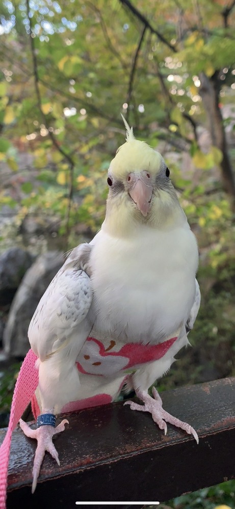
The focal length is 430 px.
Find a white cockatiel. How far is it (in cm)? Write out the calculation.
Pixel: (117, 300)
Edge pixels: (33, 488), (163, 160)
Apparent size = √((163 - 33)² + (488 - 160)²) = 353 px
Physical size ≈ 18.5 cm
Depth = focal length · physical size / apparent size = 430 · 18.5 / 353 = 22.5 cm
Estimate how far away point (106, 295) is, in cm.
21.9
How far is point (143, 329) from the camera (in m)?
0.221
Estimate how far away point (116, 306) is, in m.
0.217
